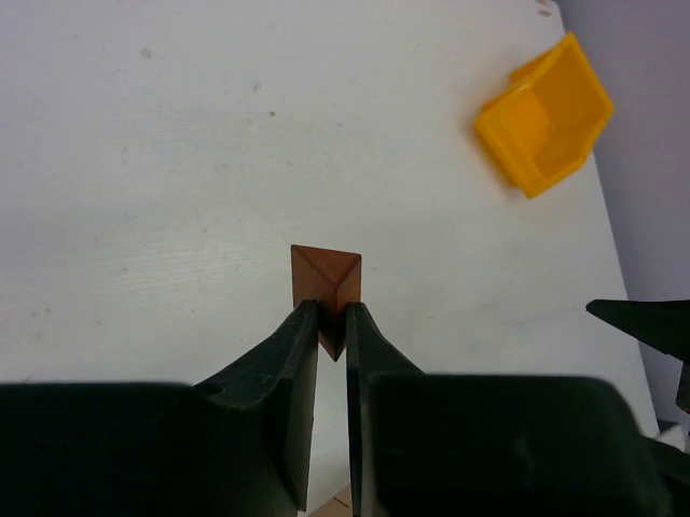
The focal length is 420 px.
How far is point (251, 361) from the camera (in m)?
0.091
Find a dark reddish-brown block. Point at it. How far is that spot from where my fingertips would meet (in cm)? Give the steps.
Where the fingertips would meet: pixel (328, 331), depth ≈ 14.8 cm
Dark reddish-brown block: pixel (327, 275), depth ≈ 14.3 cm
Forward = object depth − fingertip depth = 14.3 − 14.8 = -0.5 cm
Right of the fingertips ≈ 0.0 cm
Down from the fingertips ≈ -2.0 cm
Total distance = √(forward² + right² + down²) = √((-0.5)² + 0.0² + (-2.0)²) = 2.1 cm
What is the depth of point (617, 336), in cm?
64.0
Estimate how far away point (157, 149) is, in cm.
32.7
